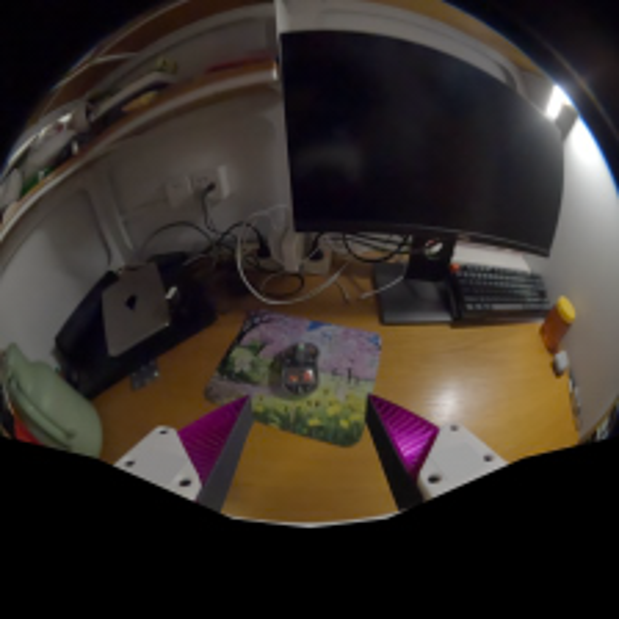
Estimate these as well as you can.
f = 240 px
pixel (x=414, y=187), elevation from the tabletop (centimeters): 25.8
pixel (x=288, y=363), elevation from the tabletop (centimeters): 3.2
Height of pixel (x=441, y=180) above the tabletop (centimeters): 27.6
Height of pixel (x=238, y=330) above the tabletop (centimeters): 0.0
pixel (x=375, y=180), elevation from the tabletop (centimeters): 26.3
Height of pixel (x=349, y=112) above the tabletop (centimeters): 36.1
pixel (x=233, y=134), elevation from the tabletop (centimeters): 33.3
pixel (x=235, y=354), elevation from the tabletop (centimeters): 0.0
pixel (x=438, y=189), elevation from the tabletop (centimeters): 26.0
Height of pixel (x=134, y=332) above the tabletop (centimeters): 4.7
